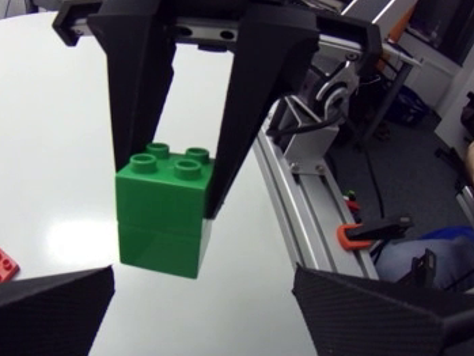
the green square brick near column 163, row 181 depth (meters)	0.097
width of the green square brick near column 163, row 181 (meters)	0.030
